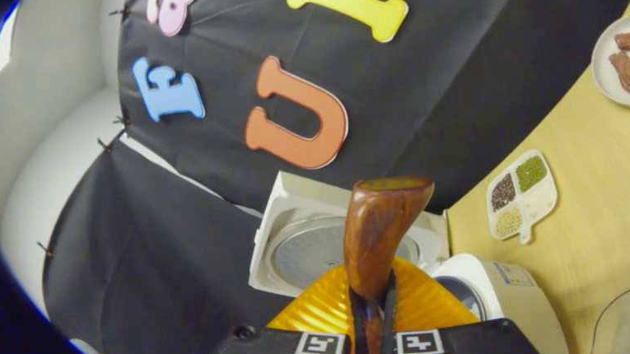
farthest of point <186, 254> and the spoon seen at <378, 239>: point <186, 254>
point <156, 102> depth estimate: 771 mm
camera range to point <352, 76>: 558 mm
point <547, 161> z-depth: 343 mm
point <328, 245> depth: 323 mm
